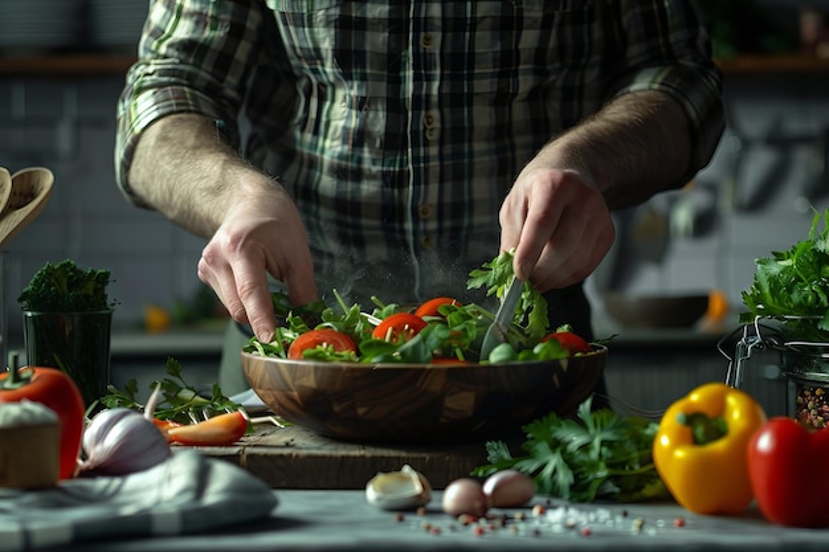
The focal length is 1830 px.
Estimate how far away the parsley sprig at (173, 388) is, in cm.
162.7
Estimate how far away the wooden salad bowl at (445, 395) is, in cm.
145.1
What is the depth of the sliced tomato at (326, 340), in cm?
151.5
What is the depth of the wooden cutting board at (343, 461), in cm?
144.5
